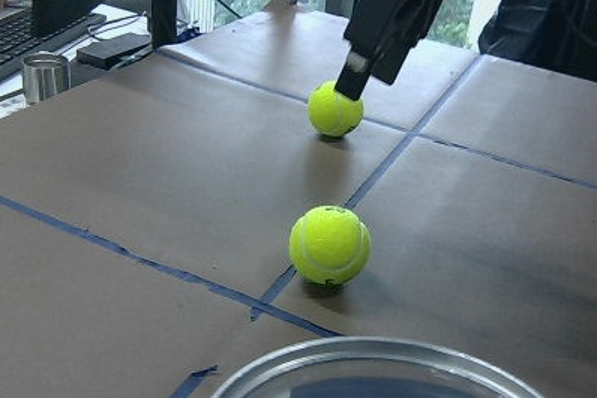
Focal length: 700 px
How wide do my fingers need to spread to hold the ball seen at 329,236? 6.6 centimeters
